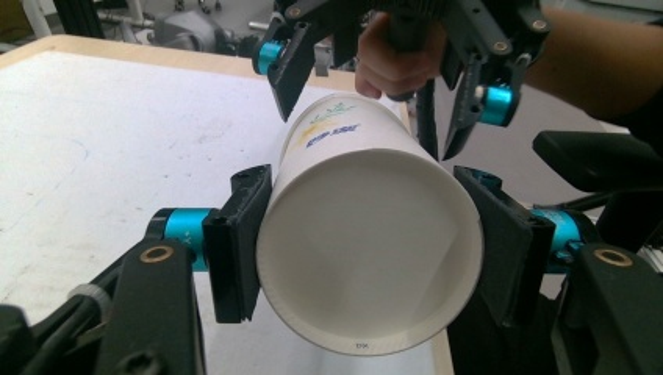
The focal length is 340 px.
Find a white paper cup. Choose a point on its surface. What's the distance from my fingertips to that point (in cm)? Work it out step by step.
Where the fingertips would meet: at (360, 209), depth ≈ 11.4 cm
White paper cup: at (371, 239), depth ≈ 8.1 cm
Ahead = object depth - fingertip depth = 8.1 - 11.4 = -3.3 cm
Right of the fingertips ≈ 0.0 cm
Down from the fingertips ≈ 0.5 cm
Distance = √(ahead² + right² + down²) = √((-3.3)² + 0.0² + 0.5²) = 3.3 cm
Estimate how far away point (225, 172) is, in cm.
31.5
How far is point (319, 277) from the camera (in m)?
0.083
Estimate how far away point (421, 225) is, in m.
0.081
